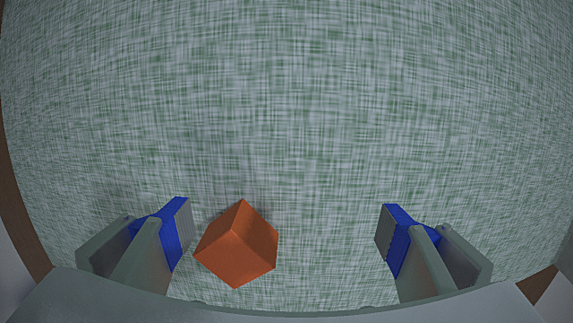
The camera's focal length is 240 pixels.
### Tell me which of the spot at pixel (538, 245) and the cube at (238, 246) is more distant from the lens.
spot at pixel (538, 245)

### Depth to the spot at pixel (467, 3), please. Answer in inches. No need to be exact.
5

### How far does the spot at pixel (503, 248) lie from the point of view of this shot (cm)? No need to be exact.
23

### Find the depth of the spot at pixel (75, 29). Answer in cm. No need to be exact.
15

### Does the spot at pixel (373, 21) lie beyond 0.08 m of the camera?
yes

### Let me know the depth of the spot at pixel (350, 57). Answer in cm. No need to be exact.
16

